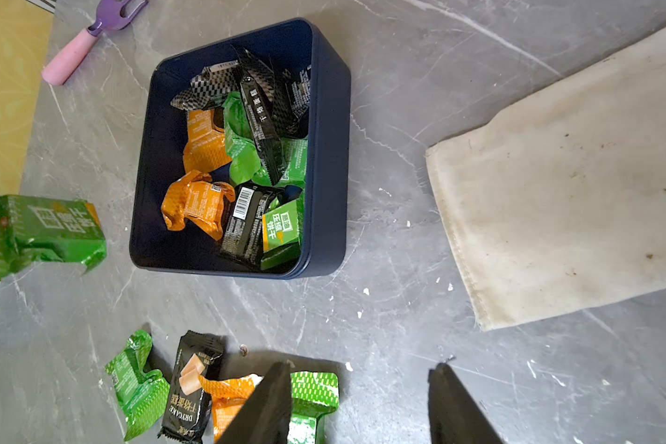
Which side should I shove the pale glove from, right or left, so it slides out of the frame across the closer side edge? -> left
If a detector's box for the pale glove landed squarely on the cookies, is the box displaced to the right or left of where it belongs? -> left
